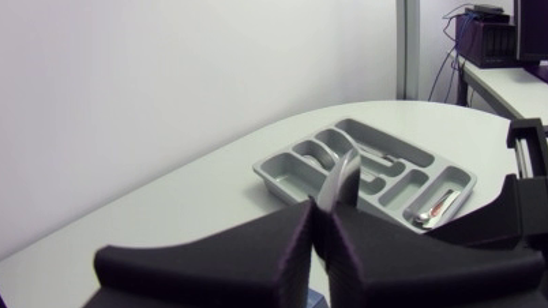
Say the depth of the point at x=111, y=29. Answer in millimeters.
Depth: 571 millimeters.
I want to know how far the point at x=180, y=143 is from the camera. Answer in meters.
Roughly 0.777 meters from the viewpoint.
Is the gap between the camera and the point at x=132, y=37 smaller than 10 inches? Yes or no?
no
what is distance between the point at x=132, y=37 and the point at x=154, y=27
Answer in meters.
Straight line: 0.056 meters.
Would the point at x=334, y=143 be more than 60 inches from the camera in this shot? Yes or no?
no
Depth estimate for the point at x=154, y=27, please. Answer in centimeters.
That's 62.9 centimeters.
